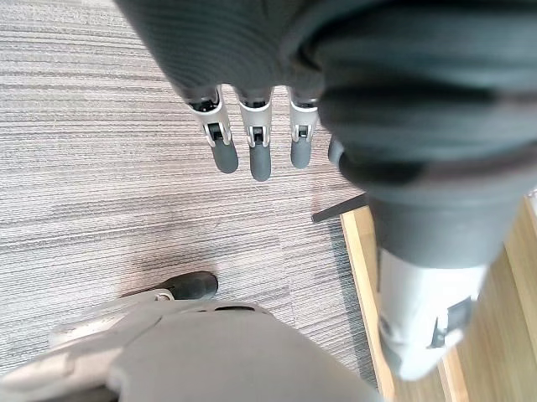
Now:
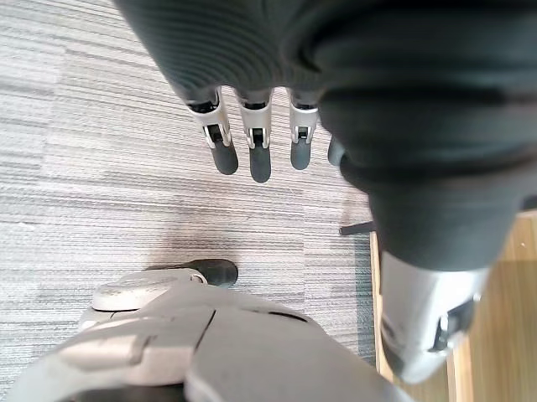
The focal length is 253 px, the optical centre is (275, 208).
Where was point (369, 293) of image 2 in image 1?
[350, 272]
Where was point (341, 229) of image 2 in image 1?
[312, 216]
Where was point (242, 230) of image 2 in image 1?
[213, 238]
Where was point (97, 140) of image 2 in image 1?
[37, 175]
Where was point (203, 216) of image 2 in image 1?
[169, 232]
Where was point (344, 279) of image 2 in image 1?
[324, 264]
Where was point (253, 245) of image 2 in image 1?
[228, 251]
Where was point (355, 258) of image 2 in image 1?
[331, 241]
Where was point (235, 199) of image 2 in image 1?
[200, 208]
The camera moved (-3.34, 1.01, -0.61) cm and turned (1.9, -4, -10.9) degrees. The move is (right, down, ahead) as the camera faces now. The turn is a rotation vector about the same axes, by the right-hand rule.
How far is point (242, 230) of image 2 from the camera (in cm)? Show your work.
Same point in image 1: (213, 238)
Lens distortion: small
Without the rotation = (213, 238) rotated by (-1.9, 4, 10.9) degrees = (226, 235)
Parallax in x = 226 - 242 = -16 px
Pixels from centre = 226 - 275 = -49 px
Depth = (focal length * move right - pixels from centre * move ahead) / parallax = (253 * (-3.34) - (-49) * (-0.61)) / (-16) = (-845.02 - 29.89) / (-16) = -874.91 / (-16) = 54.7 cm
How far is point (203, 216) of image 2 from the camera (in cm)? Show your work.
Same point in image 1: (169, 232)
Lens distortion: small
Without the rotation = (169, 232) rotated by (-1.9, 4, 10.9) degrees = (186, 221)
Parallax in x = 186 - 203 = -17 px
Pixels from centre = 186 - 275 = -89 px
Depth = (focal length * move right - pixels from centre * move ahead) / parallax = (253 * (-3.34) - (-89) * (-0.61)) / (-17) = (-845.02 - 54.29) / (-17) = -899.31 / (-17) = 52.9 cm
